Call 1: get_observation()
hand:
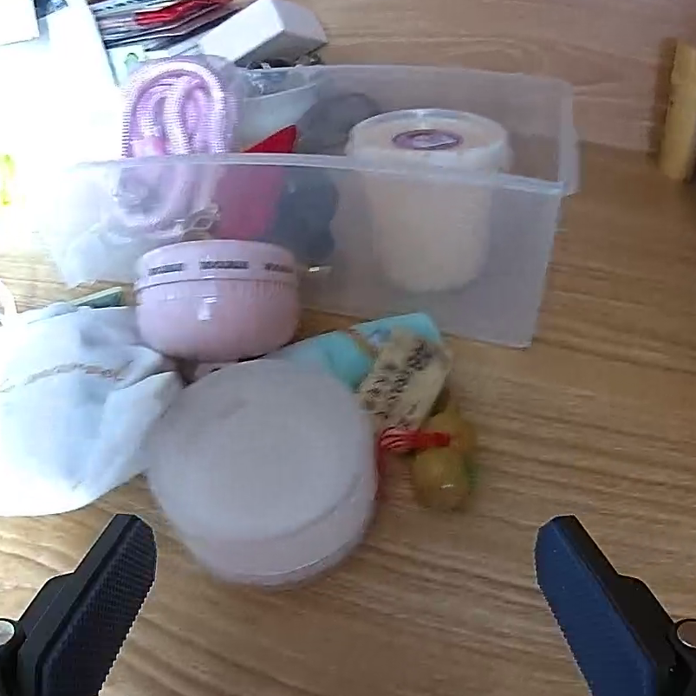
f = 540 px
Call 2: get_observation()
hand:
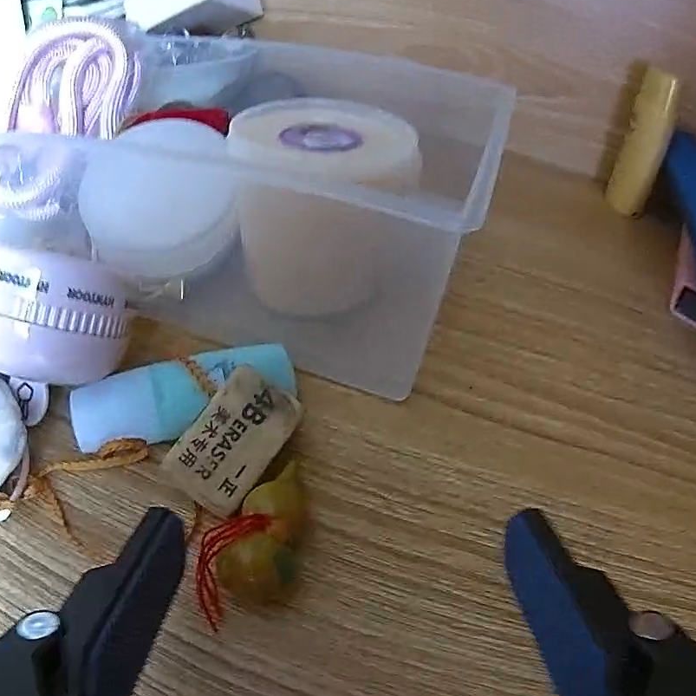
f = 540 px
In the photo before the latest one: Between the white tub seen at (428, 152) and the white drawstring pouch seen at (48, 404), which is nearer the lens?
That's the white drawstring pouch.
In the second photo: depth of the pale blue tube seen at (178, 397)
I'd estimate 15.8 cm.
